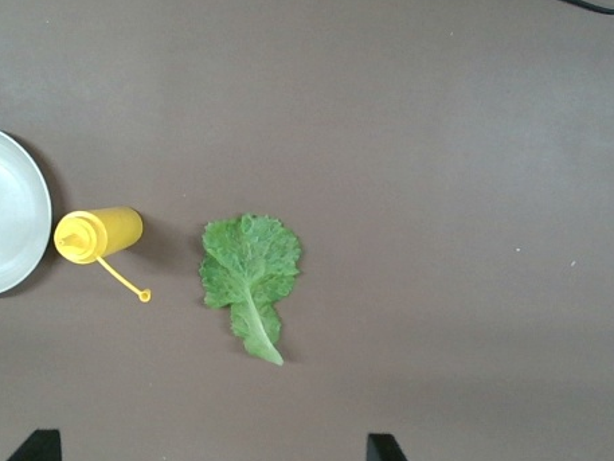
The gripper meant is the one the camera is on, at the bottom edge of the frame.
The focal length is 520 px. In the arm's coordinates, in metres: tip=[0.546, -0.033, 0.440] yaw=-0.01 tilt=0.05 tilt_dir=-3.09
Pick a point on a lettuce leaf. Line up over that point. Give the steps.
Lettuce leaf: at (247, 270)
Going straight down, the gripper lands at: (258, 264)
Error right in the picture ≈ -0.012 m
Error up in the picture ≈ -0.007 m
Picture right, in the arm's axes = (cos(yaw), sin(yaw)) = (cos(-0.01), sin(-0.01)) = (1.000, -0.010)
Picture up, in the arm's axes = (-sin(yaw), cos(yaw)) = (0.010, 1.000)
Move = error right × picture right + error up × picture up = -0.012 × (1.000, -0.010) + (-0.007) × (0.010, 1.000) = (-0.012, -0.007) m
Target = tip + move = (0.546, -0.033) + (-0.012, -0.007) = (0.534, -0.040) m
Distance to move = √((-0.012)² + (-0.007)²) = 0.014 m
Lined up before moving (within 0.02 m)? 0.014 < 0.02, so yes
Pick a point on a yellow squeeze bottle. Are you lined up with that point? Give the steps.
Yellow squeeze bottle: at (93, 234)
Going straight down, the gripper lands at: (258, 264)
Error right in the picture ≈ -0.144 m
Error up in the picture ≈ 0.045 m
Picture right, in the arm's axes = (cos(yaw), sin(yaw)) = (cos(-0.01), sin(-0.01)) = (1.000, -0.010)
Picture up, in the arm's axes = (-sin(yaw), cos(yaw)) = (0.010, 1.000)
Move = error right × picture right + error up × picture up = -0.144 × (1.000, -0.010) + 0.045 × (0.010, 1.000) = (-0.144, 0.046) m
Target = tip + move = (0.546, -0.033) + (-0.144, 0.046) = (0.402, 0.013) m
Distance to move = √((-0.144)² + 0.046²) = 0.151 m
Lined up (within 0.02 m)? 0.151 ≥ 0.02, so no
